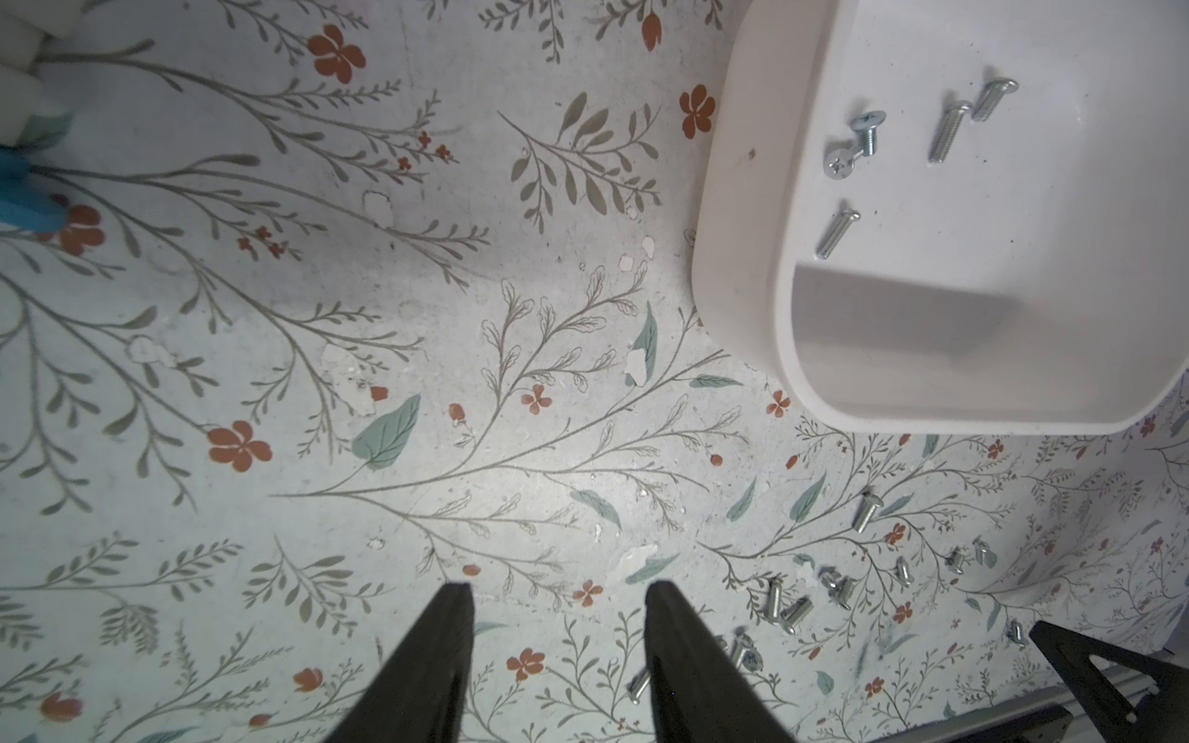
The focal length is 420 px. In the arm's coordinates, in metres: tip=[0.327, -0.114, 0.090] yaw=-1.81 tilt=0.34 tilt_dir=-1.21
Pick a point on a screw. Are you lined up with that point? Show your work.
Screw: pixel (1001, 86)
Spot straight below the gripper: (511, 437)
Offset right in the picture ≈ 0.224 m
Offset up in the picture ≈ 0.136 m
Picture right, in the arm's axes = (cos(yaw), sin(yaw)) = (cos(-1.81), sin(-1.81)) = (-0.237, -0.972)
Picture up, in the arm's axes = (-sin(yaw), cos(yaw)) = (0.972, -0.237)
Move = offset right × picture right + offset up × picture up = 0.224 × (-0.237, -0.972) + 0.136 × (0.972, -0.237) = (0.079, -0.250) m
Target = tip + move = (0.327, -0.114) + (0.079, -0.250) = (0.406, -0.364) m
Distance to move = √(0.079² + (-0.250)²) = 0.262 m
Lined up (within 0.02 m)? 0.262 ≥ 0.02, so no
